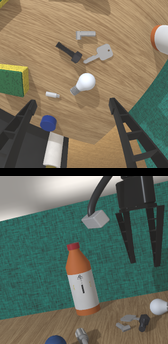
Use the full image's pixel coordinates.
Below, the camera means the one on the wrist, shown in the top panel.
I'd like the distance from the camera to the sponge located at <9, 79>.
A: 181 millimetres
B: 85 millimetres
A
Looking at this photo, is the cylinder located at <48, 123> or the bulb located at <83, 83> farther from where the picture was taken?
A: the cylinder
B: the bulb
A
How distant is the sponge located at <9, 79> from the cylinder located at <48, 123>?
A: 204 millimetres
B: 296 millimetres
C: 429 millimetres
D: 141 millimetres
D
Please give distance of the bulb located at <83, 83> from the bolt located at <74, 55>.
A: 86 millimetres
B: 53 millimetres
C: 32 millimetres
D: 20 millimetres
B
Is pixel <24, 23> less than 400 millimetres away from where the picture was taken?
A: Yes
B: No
A
